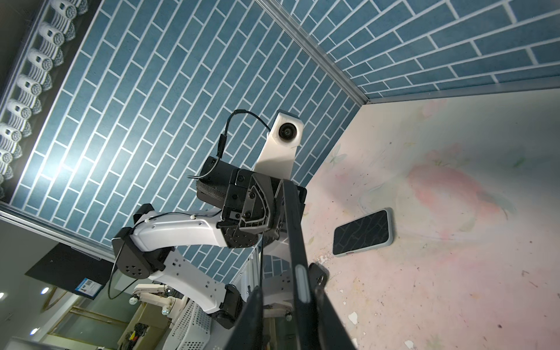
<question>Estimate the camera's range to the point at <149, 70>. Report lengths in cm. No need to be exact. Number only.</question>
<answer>63</answer>
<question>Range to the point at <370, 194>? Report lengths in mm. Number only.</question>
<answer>484</answer>
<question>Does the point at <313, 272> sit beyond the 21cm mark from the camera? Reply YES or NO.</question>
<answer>YES</answer>
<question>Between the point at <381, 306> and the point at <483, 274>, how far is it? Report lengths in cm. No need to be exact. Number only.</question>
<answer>15</answer>
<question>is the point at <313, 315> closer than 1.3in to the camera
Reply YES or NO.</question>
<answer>NO</answer>
